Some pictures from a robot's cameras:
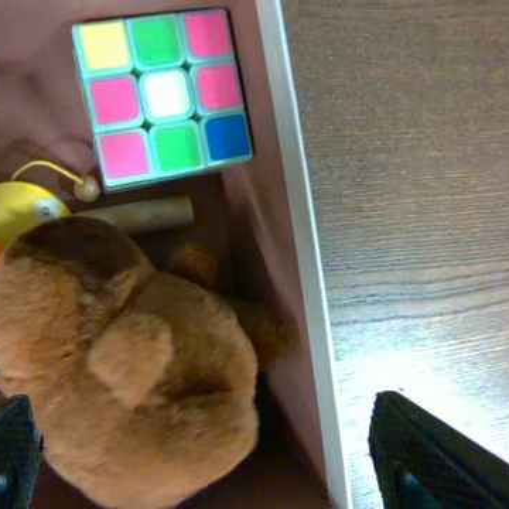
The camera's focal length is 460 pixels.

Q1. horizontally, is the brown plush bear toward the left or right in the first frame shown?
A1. Left

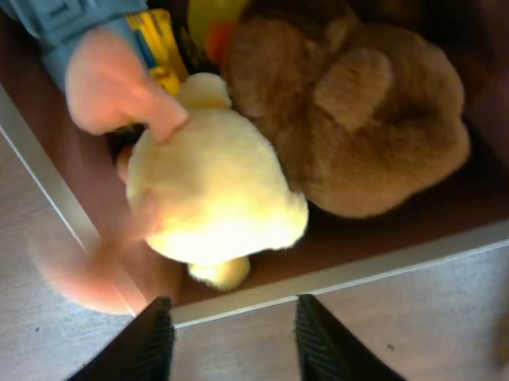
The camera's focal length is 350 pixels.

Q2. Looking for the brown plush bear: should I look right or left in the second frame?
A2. Right

